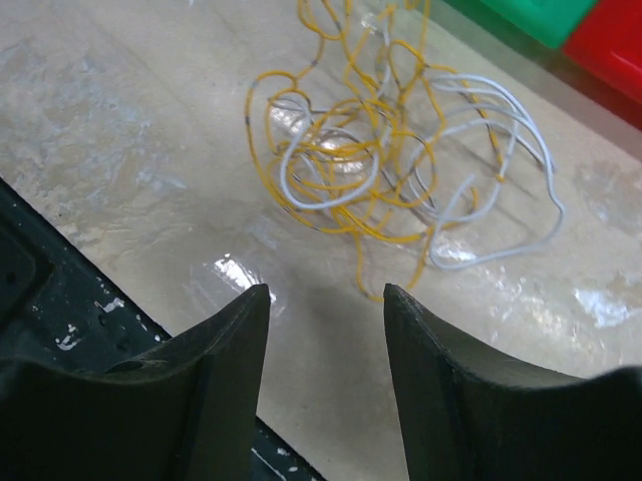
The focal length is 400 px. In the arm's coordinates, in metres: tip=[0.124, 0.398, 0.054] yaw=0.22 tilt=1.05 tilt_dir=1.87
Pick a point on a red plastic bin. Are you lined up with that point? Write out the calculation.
Red plastic bin: pixel (605, 44)
Going straight down, the gripper lands at: (337, 297)
Gap right in the picture: about 0.109 m
Gap up in the picture: about 0.095 m
Picture right, in the arm's axes = (cos(yaw), sin(yaw)) = (cos(0.22), sin(0.22)) = (0.976, 0.218)
Picture up, in the arm's axes = (-sin(yaw), cos(yaw)) = (-0.218, 0.976)
Move = gap right * picture right + gap up * picture up = 0.109 * (0.976, 0.218) + 0.095 * (-0.218, 0.976) = (0.086, 0.116) m
New position = tip + move = (0.124, 0.398) + (0.086, 0.116) = (0.210, 0.514) m
Length of the move = sqrt(0.086^2 + 0.116^2) = 0.144 m
Lined up (within 0.02 m)? 0.144 >= 0.02, so no
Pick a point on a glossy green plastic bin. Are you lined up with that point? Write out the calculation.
Glossy green plastic bin: pixel (549, 20)
Going straight down, the gripper lands at: (337, 297)
Gap right in the picture: about 0.091 m
Gap up in the picture: about 0.108 m
Picture right, in the arm's axes = (cos(yaw), sin(yaw)) = (cos(0.22), sin(0.22)) = (0.976, 0.218)
Picture up, in the arm's axes = (-sin(yaw), cos(yaw)) = (-0.218, 0.976)
Move = gap right * picture right + gap up * picture up = 0.091 * (0.976, 0.218) + 0.108 * (-0.218, 0.976) = (0.065, 0.125) m
New position = tip + move = (0.124, 0.398) + (0.065, 0.125) = (0.189, 0.523) m
Length of the move = sqrt(0.065^2 + 0.125^2) = 0.141 m
Lined up (within 0.02 m)? 0.141 >= 0.02, so no
